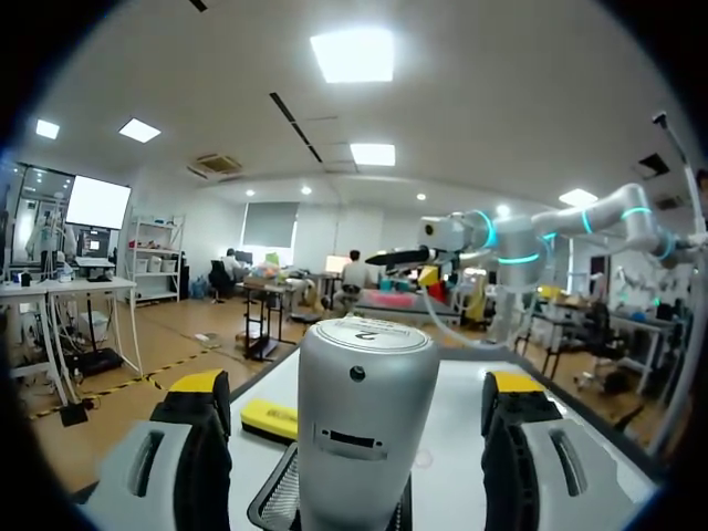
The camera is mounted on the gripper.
Give the range difference of point (x=496, y=153) relative to point (x=532, y=262). Report lengths in m. Return JSON.
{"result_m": 1.96}

How far is point (x=308, y=215) from me, looking through this camera? Report lengths in m. Return JSON.
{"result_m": 4.95}

Could you estimate how far point (x=404, y=176) is from the camera? Report lengths in m. Return JSON.
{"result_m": 3.69}

Work out how far point (x=281, y=240) is from the camera's viewpoint. Report lengths in m. Return JSON.
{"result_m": 4.97}

How far is point (x=532, y=262) from point (x=496, y=153)? Report lengths in m. Return JSON.
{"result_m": 2.86}

is point (x=482, y=313) further away than 5.9 meters from cam
Return JSON.
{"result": false}

